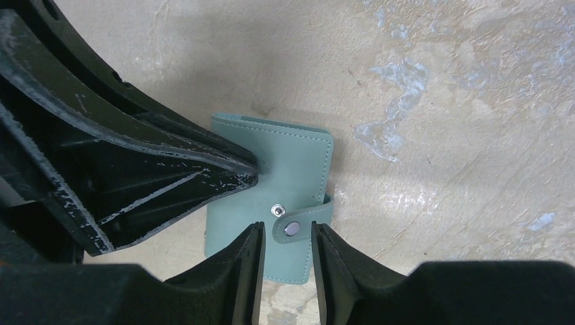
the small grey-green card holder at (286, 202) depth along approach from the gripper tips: 0.038 m
